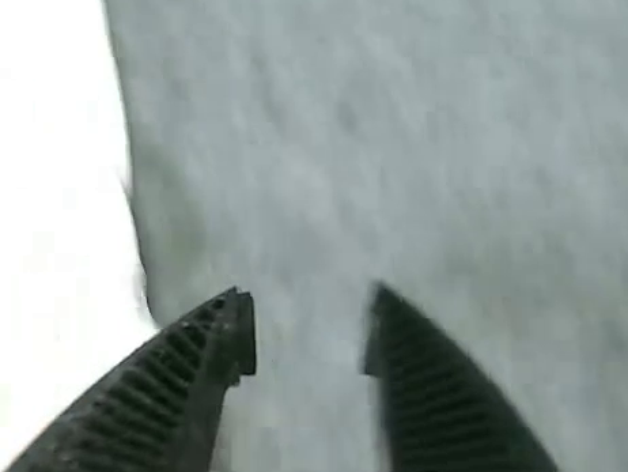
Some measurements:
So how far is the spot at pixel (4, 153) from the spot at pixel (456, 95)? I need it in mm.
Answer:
roughly 155 mm
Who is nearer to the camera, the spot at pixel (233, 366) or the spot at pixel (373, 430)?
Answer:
the spot at pixel (233, 366)
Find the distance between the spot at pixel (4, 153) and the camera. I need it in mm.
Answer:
roughly 207 mm
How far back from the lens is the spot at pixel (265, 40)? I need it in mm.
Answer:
roughly 204 mm
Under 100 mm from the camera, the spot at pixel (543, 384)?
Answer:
no
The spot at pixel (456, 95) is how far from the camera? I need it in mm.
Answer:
roughly 212 mm
